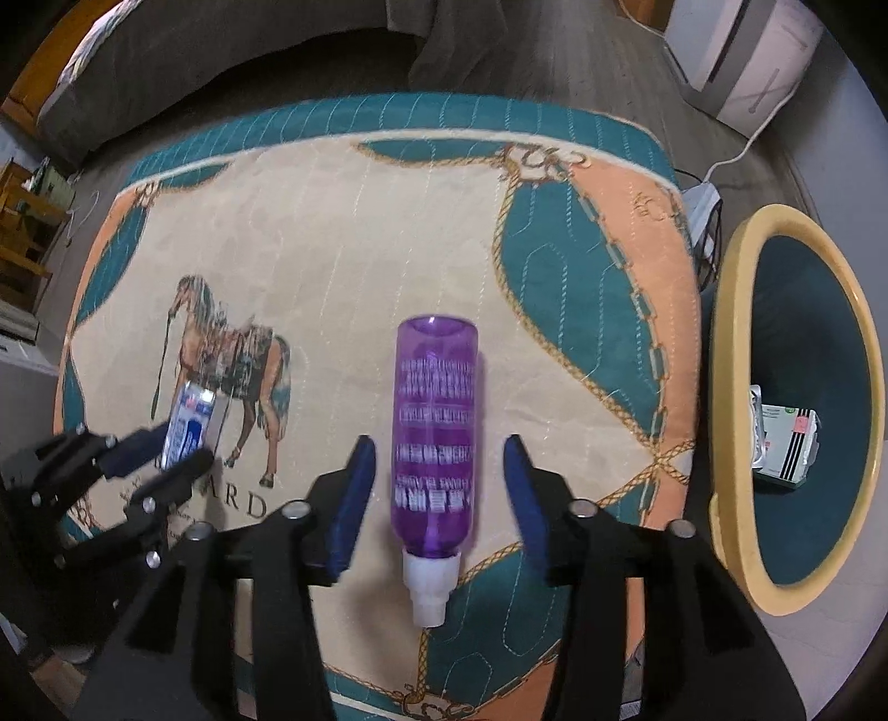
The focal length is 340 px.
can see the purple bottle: yes
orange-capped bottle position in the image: no orange-capped bottle in view
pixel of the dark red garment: no dark red garment in this image
